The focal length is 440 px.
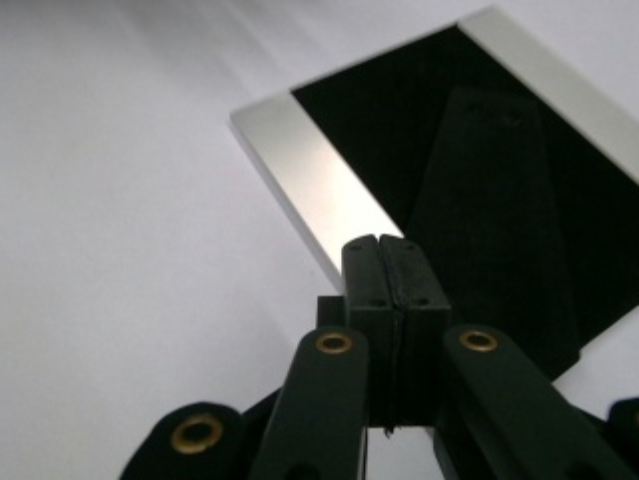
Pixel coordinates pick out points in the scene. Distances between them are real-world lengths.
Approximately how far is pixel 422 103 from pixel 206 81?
0.102 metres

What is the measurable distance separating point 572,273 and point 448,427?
11.7 cm

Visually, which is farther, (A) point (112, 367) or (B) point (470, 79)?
(B) point (470, 79)

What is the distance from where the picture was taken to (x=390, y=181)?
0.584ft

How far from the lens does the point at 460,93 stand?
0.649 ft

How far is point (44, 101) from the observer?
20.1cm

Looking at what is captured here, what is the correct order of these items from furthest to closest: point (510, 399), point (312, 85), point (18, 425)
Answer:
point (312, 85)
point (18, 425)
point (510, 399)

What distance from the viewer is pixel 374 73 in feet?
0.683

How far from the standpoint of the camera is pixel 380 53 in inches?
8.63

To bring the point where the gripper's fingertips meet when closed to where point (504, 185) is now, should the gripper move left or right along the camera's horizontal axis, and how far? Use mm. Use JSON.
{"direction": "right", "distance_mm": 61}

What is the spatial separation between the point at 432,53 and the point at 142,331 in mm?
184

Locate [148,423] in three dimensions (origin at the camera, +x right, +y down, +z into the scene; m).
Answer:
(-0.053, 0.057, 0.138)

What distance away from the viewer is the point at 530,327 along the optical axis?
0.472 feet

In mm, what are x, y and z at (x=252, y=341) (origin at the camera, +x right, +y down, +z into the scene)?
(-23, 35, 150)

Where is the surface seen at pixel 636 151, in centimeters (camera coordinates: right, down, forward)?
(14.4, -4.0, 18.9)

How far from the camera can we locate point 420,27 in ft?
0.753

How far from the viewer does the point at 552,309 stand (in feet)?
0.486

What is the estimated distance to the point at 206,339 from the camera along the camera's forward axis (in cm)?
15.1

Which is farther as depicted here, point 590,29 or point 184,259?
point 590,29

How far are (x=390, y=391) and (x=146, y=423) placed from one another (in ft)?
0.315

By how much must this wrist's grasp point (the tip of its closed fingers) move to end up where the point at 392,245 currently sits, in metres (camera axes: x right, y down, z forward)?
(0.003, -0.005, -0.010)

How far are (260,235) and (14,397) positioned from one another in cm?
9.5

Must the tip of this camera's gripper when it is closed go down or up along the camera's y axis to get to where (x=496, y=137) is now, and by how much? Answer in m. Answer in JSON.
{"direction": "up", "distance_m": 0.051}

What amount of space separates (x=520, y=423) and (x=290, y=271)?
4.63 inches

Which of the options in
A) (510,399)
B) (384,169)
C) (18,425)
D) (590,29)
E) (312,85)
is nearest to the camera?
(510,399)

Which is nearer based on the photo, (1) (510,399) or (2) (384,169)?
(1) (510,399)

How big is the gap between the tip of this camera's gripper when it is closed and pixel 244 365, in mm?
63
